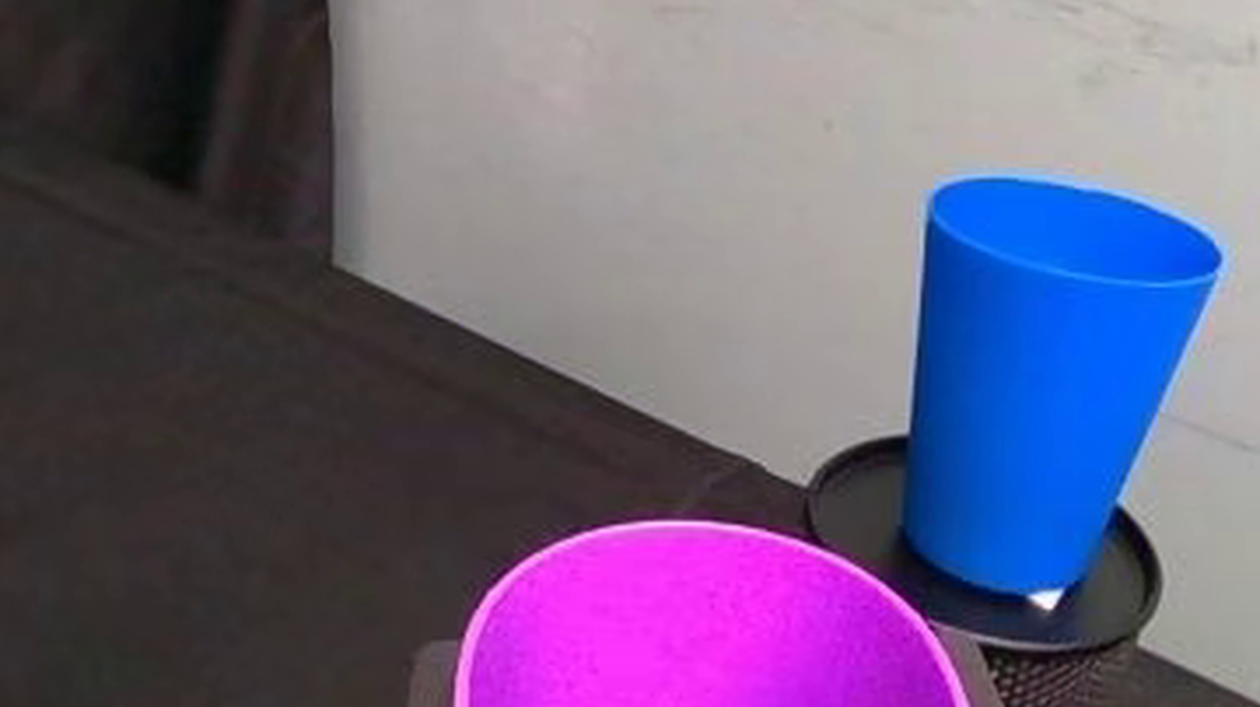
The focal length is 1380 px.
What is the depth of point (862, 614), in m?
0.155
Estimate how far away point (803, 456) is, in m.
0.861
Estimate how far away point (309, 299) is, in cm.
61.9
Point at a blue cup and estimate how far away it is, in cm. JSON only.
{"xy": [1062, 299], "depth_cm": 27.5}
